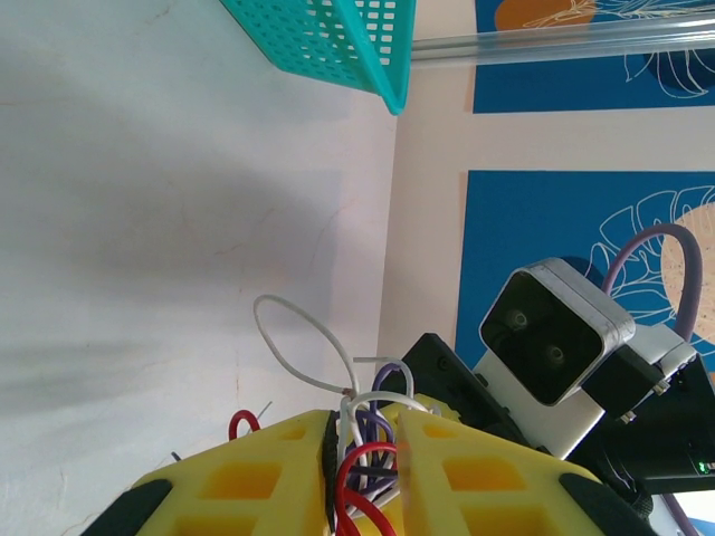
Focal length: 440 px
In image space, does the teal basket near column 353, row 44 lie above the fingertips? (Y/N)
Y.
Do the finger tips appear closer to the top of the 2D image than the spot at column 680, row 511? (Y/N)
Y.
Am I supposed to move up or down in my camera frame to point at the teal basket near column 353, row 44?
Up.
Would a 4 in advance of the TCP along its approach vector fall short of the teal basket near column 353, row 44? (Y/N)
Y.
